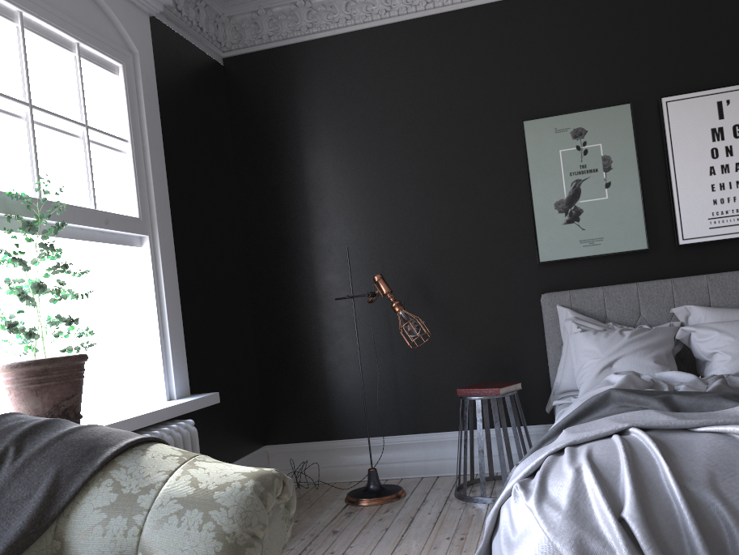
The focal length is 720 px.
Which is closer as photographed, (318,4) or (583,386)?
(583,386)

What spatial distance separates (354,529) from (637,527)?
7.39 feet

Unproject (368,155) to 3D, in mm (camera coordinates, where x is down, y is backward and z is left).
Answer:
(-959, -5678, 6)

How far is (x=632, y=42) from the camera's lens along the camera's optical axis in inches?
206

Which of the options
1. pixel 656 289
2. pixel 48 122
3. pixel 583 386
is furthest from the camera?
pixel 656 289

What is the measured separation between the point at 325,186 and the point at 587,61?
2177 millimetres

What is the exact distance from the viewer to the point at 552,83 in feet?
17.6

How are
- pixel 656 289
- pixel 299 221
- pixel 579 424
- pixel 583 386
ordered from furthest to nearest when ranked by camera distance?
pixel 299 221
pixel 656 289
pixel 583 386
pixel 579 424

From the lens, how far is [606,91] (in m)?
5.26

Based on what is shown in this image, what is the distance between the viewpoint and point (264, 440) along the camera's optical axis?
19.1 ft

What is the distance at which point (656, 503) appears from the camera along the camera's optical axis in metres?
2.52

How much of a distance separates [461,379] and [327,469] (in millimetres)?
1294

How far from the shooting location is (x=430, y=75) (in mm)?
5579

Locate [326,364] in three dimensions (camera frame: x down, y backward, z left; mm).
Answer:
(692, -5718, 343)

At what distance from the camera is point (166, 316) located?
433 cm

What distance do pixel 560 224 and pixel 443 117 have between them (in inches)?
48.0

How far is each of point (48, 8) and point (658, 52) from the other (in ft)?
13.1

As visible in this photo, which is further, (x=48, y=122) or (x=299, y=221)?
(x=299, y=221)

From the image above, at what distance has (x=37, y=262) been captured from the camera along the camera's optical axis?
125 inches

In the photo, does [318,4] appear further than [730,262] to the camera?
Yes

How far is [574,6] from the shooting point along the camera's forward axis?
5.33 m

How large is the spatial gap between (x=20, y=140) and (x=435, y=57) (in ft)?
10.6

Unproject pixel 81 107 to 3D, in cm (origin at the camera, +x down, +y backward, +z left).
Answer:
(-90, -387, 153)
